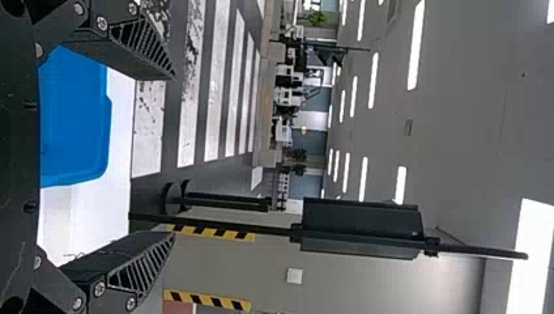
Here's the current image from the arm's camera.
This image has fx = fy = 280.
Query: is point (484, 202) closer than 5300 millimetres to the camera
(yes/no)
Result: yes
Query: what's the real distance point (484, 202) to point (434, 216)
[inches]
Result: 34.4
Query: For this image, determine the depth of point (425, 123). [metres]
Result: 3.689
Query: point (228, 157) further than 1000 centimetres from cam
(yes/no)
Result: no
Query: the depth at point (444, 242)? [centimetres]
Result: 265.5
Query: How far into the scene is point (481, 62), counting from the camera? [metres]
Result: 2.609
